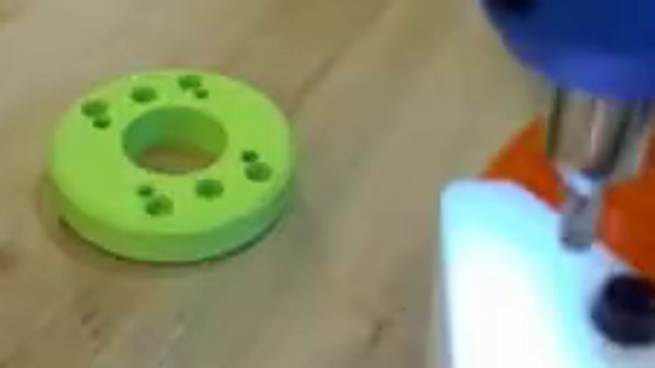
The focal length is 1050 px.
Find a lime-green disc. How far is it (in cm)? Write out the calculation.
Location: (169, 172)
Opposite edges: (50, 166), (294, 166)
Span in the image = 294 − 50 = 244 px
Physical span ≈ 8.5 cm
Depth = focal length × physical span ÷ span in the image = 1050 × 8.5 ÷ 244 = 36.6 cm
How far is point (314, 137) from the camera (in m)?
0.429
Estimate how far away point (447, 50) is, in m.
0.490
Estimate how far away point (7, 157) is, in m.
0.398
